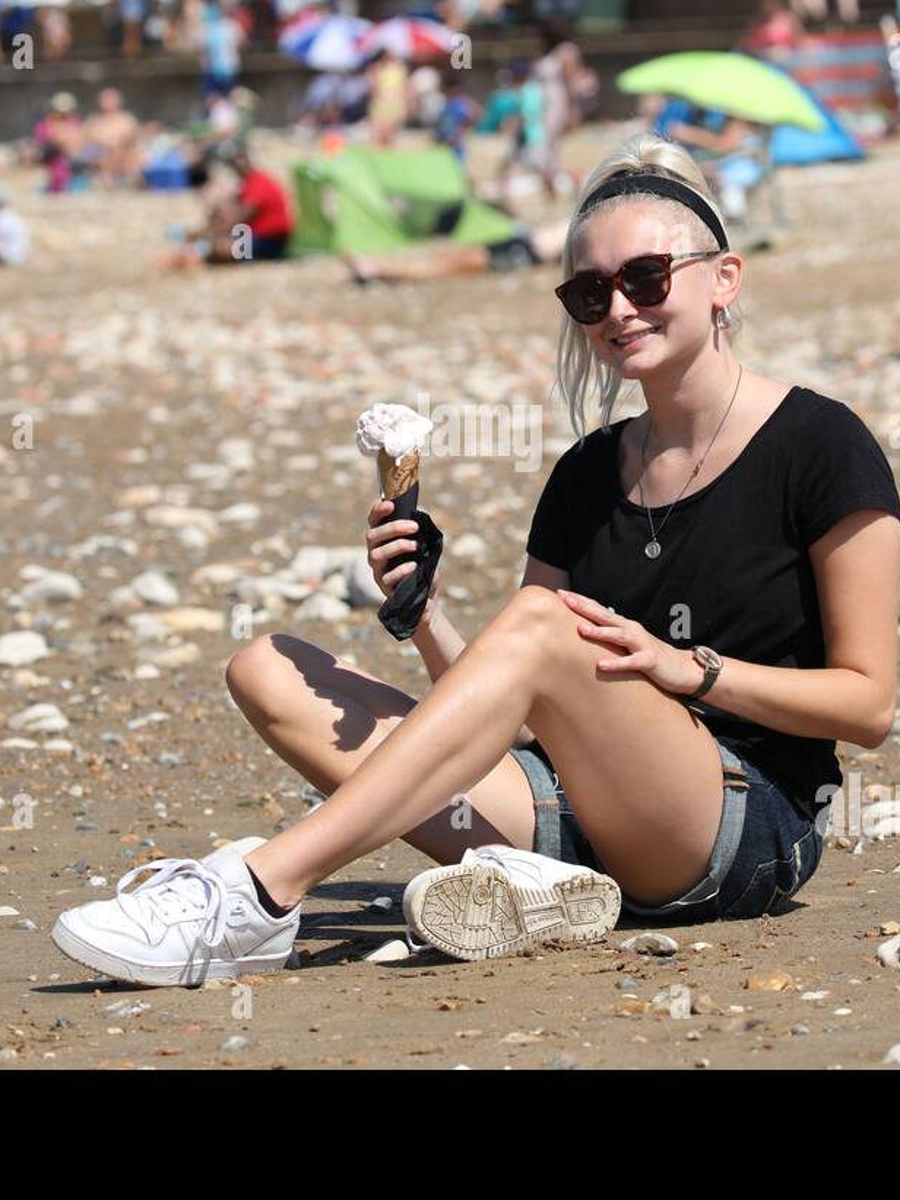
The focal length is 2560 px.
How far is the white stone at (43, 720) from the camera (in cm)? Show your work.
Opposite edges: (9, 722), (69, 722)
Physical size ≈ 16.3 cm
Size in the image = 69 - 9 = 60 px
Depth = focal length · physical size / size in the image = 2560 · 16.3 / 60 = 695.5 cm
